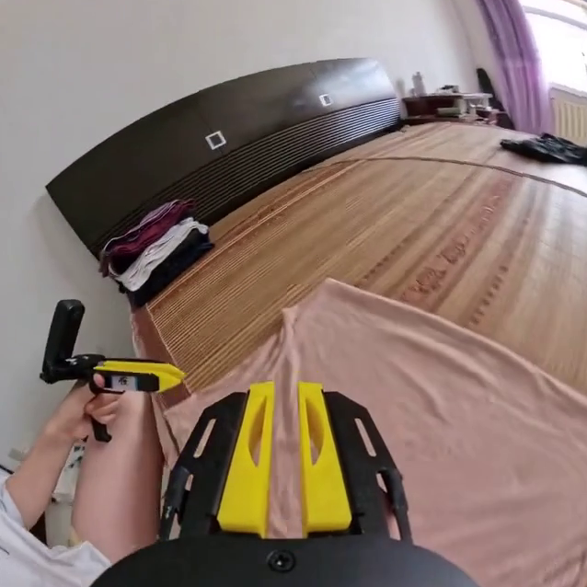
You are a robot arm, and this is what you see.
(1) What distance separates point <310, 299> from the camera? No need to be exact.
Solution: 0.49 meters
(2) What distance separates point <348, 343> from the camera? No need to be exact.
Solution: 0.38 meters
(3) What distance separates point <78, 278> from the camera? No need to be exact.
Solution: 1.04 meters
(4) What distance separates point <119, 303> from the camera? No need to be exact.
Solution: 1.23 meters
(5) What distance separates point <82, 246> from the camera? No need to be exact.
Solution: 1.02 meters
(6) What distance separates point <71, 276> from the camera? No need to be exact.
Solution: 1.01 meters
